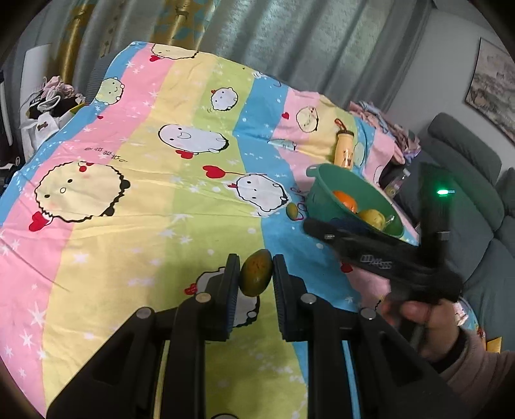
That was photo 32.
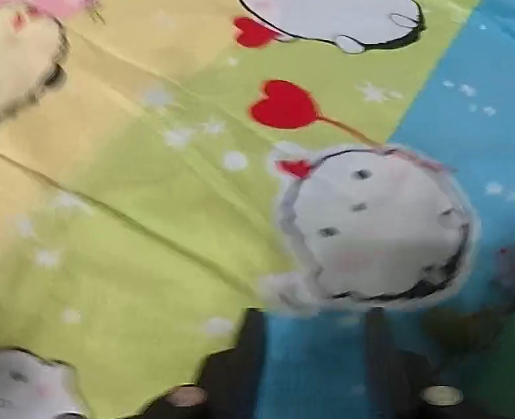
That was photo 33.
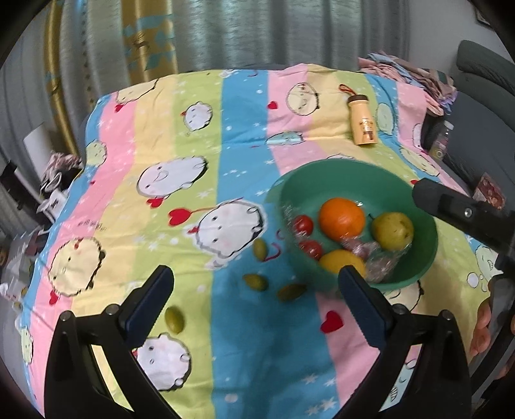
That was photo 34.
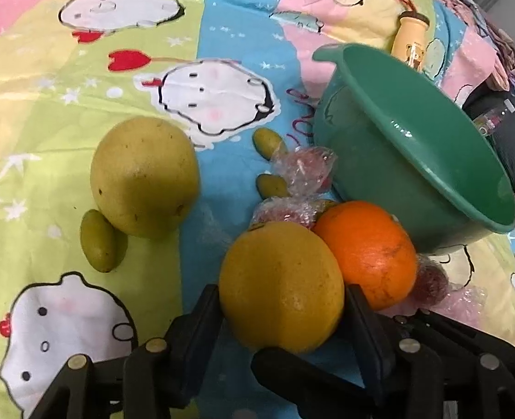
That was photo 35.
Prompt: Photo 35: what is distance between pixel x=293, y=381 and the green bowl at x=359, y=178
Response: Estimated: 12.6 centimetres.

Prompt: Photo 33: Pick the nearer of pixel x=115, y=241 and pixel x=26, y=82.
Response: Closer: pixel x=115, y=241

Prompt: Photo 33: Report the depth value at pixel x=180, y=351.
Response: Roughly 17.1 centimetres from the viewpoint.

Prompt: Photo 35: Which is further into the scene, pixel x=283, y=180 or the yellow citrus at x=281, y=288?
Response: That's pixel x=283, y=180.

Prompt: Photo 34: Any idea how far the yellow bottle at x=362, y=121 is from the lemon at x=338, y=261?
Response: Straight line: 42.0 centimetres.

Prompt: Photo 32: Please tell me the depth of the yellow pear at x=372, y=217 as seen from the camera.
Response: About 34.5 centimetres.

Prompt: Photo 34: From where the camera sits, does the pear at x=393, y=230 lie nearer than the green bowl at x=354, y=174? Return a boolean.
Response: True

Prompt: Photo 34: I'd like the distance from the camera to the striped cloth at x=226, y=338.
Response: 17.4 centimetres or so.

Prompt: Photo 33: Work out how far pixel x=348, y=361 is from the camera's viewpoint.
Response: Around 17.3 centimetres.

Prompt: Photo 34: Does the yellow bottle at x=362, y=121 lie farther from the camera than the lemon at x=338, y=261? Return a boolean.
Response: True

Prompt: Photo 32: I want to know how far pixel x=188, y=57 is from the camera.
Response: It's 41.7 centimetres away.

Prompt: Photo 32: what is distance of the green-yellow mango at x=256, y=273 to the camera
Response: Its depth is about 10.7 centimetres.

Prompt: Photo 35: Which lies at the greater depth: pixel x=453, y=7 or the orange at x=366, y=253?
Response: Pixel x=453, y=7 is deeper.

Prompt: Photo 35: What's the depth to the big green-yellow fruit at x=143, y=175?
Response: Estimated at 10.9 centimetres.

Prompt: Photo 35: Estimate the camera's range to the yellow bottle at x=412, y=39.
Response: That's 40.6 centimetres.

